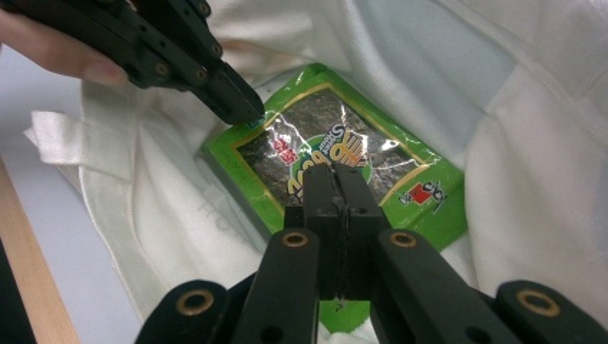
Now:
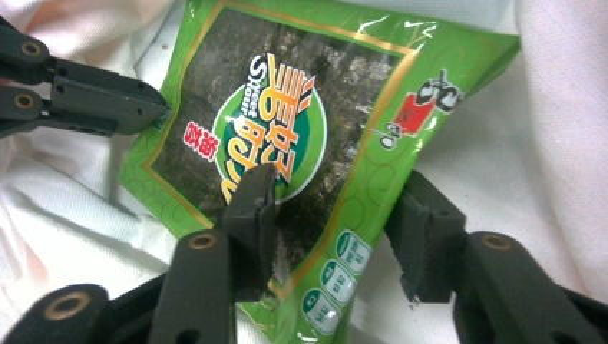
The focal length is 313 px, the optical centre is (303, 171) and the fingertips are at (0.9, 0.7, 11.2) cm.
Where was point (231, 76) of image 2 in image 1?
[317, 126]
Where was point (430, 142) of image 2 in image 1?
[426, 211]
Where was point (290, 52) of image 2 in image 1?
[361, 132]
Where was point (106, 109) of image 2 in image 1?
[233, 101]
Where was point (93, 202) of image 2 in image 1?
[188, 157]
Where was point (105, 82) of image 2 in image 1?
[241, 86]
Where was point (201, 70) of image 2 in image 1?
[297, 112]
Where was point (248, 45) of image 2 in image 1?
[335, 115]
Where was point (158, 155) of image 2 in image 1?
[245, 144]
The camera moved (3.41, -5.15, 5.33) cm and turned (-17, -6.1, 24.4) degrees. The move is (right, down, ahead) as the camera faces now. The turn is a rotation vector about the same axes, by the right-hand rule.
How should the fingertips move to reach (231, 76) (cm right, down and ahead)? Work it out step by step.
In image 1: (317, 126)
Lens distortion: small
Without the rotation = (317, 126) rotated by (17, 6.1, -24.4) degrees = (310, 17)
Parallax in x = 310 - 231 = 79 px
Pixels from centre = 310 - 303 = 7 px
Depth = (focal length × move right - pixels from centre × move ahead) / parallax = (313 × 3.41 - 7 × 5.33) / 79 = (1067.33 - 37.31) / 79 = 1030.02 / 79 = 13.0 cm
Right of the camera = (x - centre x) × depth / focal length = (231 - 303) × 13.0 / 313 = -3.0 cm
Down from the camera = (y - centre y) × depth / focal length = (76 - 171) × 13.0 / 313 = -3.9 cm
From the fingertips = (right, down, depth) - fingertips = (-3.0, -3.9, 13.0) - (0.9, 0.7, 11.2) = (-3.9, -4.6, 1.8) cm
Between the fingers? no
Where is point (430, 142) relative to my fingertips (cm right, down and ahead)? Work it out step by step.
In image 1: (426, 211)
Lens distortion: small
Without the rotation = (426, 211) rotated by (17, 6.1, -24.4) degrees = (456, 53)
Parallax in y = 53 - 142 = -89 px
Pixels from centre = 53 - 171 = -118 px
Depth = (focal length × move down - pixels from centre × move ahead) / parallax = (313 × (-5.15) - (-118) × 5.33) / (-89) = (-1611.95 - (-628.94)) / (-89) = -983.01 / (-89) = 11.0 cm
Right of the camera = (x - centre x) × depth / focal length = (430 - 303) × 11.0 / 313 = 4.5 cm
Down from the camera = (y - centre y) × depth / focal length = (142 - 171) × 11.0 / 313 = -1.0 cm
From the fingertips = (right, down, depth) - fingertips = (4.5, -1.0, 11.0) - (0.9, 0.7, 11.2) = (3.6, -1.7, -0.2) cm
Between the fingers? maybe
